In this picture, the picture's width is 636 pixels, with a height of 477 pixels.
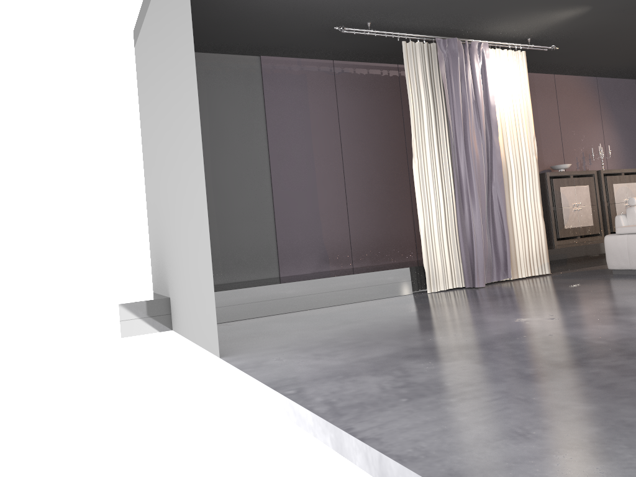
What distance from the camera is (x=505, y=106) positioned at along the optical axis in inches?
267

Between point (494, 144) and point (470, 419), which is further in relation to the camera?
point (494, 144)

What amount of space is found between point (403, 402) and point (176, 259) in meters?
2.86

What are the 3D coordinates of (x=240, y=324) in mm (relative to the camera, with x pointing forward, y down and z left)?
(4995, 1028, 702)

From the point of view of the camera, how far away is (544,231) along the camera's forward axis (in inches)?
271

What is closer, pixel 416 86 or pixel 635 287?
pixel 635 287

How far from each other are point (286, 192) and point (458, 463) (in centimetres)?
523

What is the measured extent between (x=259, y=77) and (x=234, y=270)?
2356mm

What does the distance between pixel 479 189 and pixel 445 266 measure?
966 millimetres

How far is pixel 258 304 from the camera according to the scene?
538cm

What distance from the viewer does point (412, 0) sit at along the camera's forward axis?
551cm

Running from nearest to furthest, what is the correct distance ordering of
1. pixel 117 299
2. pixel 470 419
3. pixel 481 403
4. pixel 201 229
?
pixel 470 419 → pixel 481 403 → pixel 201 229 → pixel 117 299

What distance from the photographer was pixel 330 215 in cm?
693

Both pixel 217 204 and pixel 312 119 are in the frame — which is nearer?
pixel 217 204

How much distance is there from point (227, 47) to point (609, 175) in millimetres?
6494

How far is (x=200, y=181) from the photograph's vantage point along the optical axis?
12.2 ft

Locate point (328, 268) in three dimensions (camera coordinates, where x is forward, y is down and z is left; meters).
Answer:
(6.86, 0.71, -0.14)

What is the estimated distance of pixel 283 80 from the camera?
682cm

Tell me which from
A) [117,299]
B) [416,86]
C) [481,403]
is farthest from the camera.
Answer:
[416,86]

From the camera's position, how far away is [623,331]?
3223 mm

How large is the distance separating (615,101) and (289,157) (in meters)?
6.18

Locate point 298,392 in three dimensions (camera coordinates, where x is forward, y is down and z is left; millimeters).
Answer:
(2554, 843, 91)

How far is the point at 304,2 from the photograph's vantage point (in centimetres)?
534
